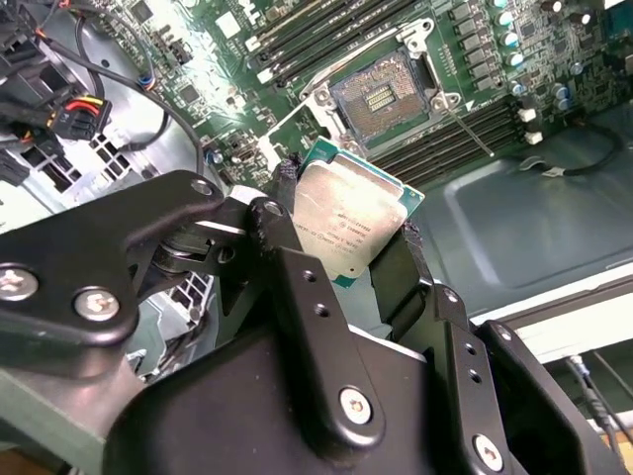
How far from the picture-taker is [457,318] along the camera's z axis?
11.1cm

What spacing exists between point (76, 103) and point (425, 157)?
249 millimetres

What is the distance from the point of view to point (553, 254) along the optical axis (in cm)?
22.7

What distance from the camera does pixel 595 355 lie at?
459 millimetres

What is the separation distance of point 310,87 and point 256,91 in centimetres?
4.0

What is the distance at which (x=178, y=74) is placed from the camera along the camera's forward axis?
0.926 ft

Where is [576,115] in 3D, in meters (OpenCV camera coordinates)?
(0.196, -0.090, 0.290)

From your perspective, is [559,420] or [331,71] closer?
[559,420]

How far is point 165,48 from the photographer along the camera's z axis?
272mm

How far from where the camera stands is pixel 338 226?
0.483ft

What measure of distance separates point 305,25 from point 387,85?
0.230ft

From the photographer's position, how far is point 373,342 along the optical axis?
90 mm

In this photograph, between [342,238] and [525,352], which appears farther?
[342,238]

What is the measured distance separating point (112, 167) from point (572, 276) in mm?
325

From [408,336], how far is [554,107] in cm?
26.1

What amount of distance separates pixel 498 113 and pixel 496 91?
0.053 feet

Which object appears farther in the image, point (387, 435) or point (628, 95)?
point (628, 95)

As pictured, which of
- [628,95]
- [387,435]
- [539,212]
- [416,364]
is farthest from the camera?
[628,95]

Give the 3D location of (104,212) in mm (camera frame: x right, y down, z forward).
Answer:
(-43, -5, 80)

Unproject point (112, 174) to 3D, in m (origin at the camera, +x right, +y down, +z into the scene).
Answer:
(-0.160, -0.048, 0.306)

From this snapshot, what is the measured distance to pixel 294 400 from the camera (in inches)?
2.61

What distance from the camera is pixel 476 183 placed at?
1.037 ft

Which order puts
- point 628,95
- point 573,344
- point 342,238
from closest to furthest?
1. point 342,238
2. point 573,344
3. point 628,95
